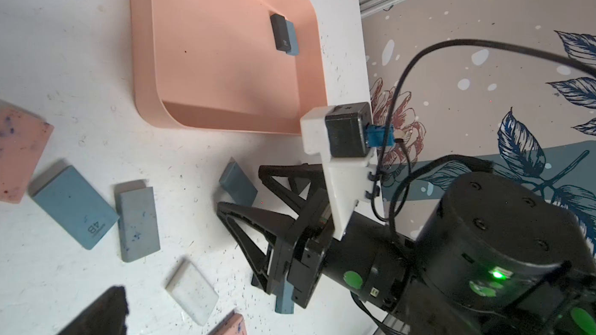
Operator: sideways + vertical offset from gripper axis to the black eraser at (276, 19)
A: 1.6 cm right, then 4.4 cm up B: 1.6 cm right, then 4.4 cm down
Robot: A: 1.6 cm right, then 4.4 cm up
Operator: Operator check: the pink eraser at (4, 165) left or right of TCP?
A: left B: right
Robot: A: left
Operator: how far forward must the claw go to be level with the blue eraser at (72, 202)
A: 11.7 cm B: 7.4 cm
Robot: B: 7.4 cm
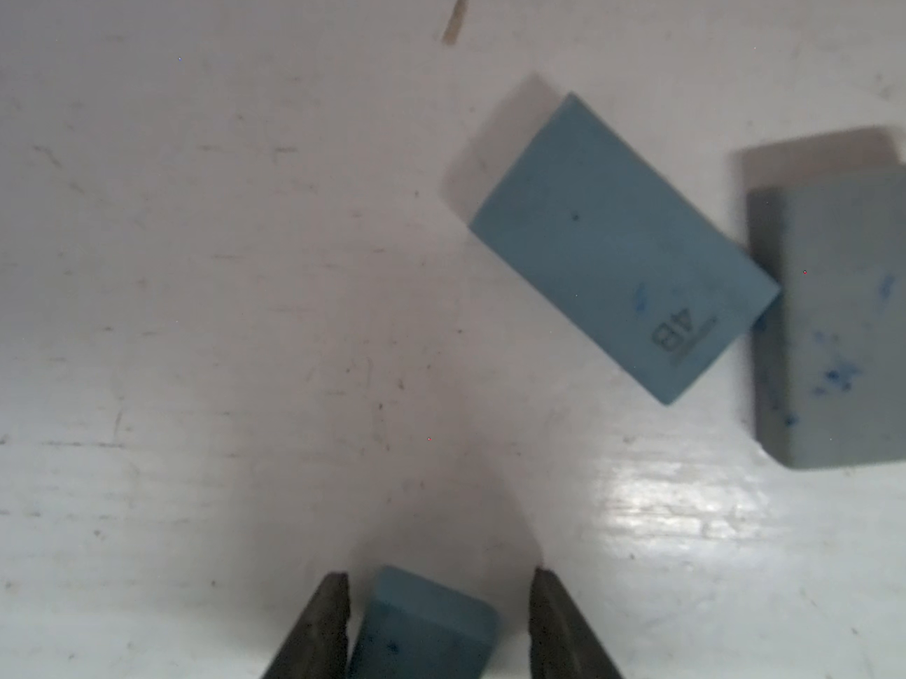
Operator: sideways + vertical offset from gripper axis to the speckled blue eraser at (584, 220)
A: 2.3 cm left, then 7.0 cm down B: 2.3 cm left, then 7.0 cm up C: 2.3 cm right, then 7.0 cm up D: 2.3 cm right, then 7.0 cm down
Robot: C: 2.3 cm right, then 7.0 cm up
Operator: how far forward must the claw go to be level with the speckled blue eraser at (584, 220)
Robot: 0.8 cm
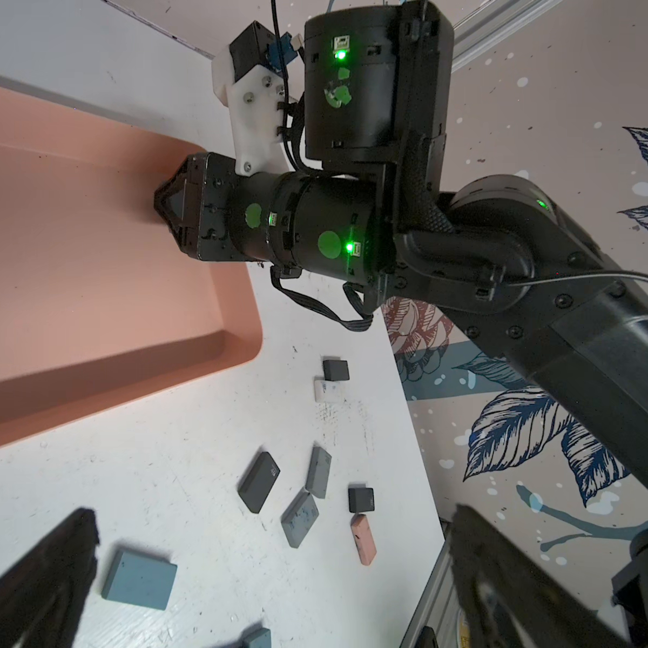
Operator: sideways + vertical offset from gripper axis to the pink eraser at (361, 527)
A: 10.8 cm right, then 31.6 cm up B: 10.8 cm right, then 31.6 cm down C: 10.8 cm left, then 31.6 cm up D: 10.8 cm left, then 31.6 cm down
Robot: B: 10.8 cm right, then 31.6 cm down
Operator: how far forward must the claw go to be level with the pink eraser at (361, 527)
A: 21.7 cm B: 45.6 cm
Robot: A: 21.7 cm
